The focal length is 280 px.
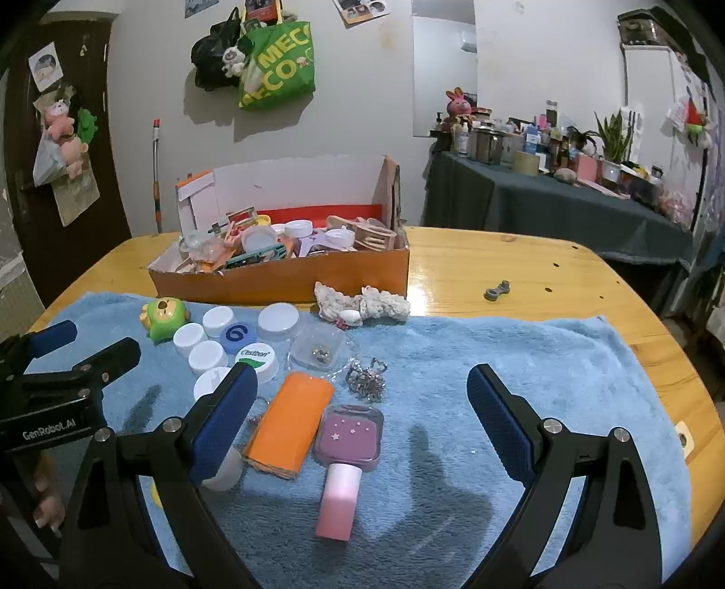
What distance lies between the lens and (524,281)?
0.981 ft

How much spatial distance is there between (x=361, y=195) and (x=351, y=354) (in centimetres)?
28.4

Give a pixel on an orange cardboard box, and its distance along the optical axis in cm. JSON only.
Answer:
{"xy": [281, 282], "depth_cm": 24.7}

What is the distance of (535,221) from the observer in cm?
59.9

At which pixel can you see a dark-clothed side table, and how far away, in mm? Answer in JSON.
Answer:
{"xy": [566, 212], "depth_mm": 576}

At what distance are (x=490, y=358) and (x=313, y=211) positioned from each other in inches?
13.17

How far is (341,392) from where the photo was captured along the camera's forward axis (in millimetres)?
177

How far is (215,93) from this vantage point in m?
0.960

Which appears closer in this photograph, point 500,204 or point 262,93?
point 500,204

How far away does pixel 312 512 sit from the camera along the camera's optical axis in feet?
0.358

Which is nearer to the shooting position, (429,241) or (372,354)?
(372,354)

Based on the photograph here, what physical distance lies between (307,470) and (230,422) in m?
0.075

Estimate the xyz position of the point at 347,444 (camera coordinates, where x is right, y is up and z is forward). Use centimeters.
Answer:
(-0.6, -8.1, 12.9)

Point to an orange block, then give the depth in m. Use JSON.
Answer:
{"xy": [290, 423], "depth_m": 0.143}

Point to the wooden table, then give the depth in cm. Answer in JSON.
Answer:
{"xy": [520, 267], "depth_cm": 32.7}

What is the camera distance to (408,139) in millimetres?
1113

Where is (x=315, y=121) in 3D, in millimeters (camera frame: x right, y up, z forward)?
(-198, 744, 1075)

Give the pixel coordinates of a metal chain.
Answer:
(367,380)

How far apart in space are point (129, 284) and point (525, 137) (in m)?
1.182

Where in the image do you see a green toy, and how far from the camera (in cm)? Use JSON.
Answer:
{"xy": [163, 317], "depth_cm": 20.2}

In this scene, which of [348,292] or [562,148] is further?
[562,148]

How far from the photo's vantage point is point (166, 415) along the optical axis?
150mm

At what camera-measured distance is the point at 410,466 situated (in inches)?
5.19
